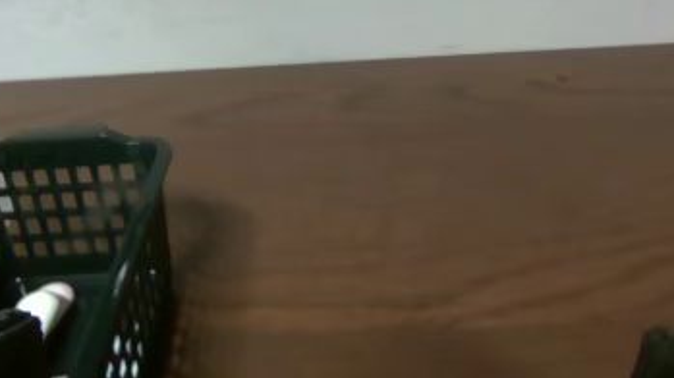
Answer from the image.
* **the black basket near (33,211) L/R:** Left.
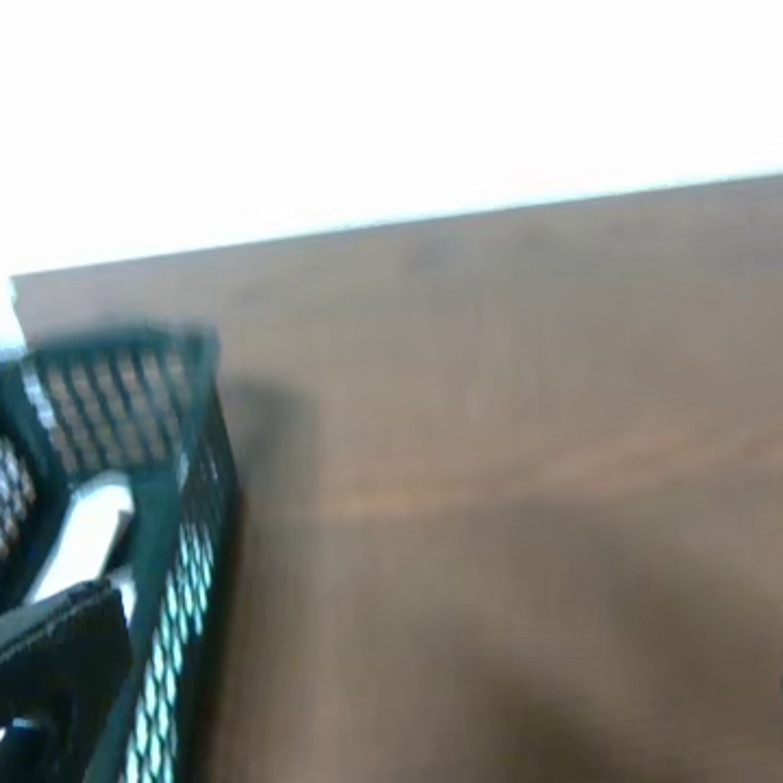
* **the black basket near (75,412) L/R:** Left.
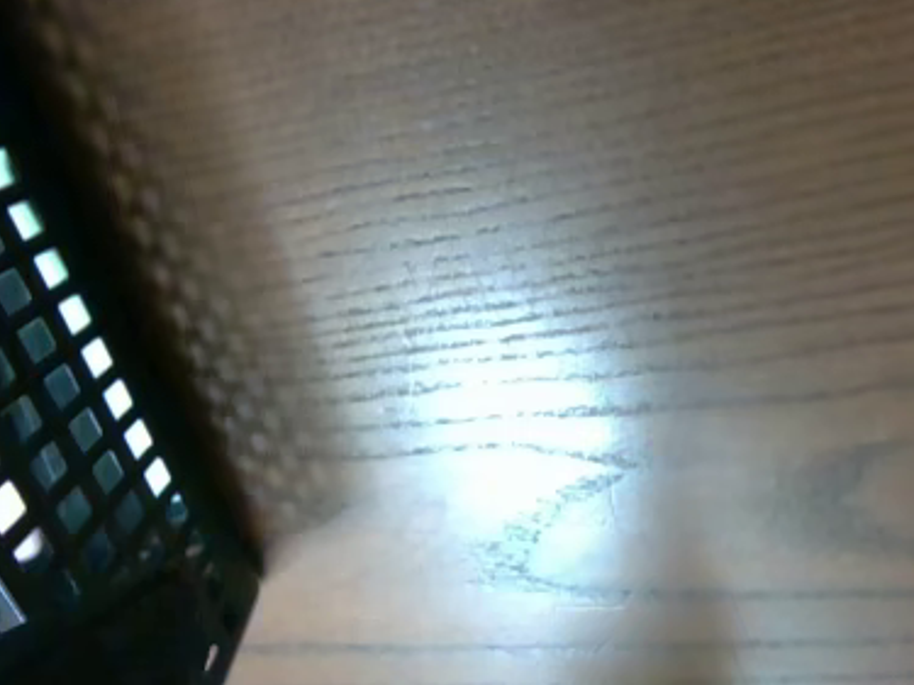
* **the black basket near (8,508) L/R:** Left.
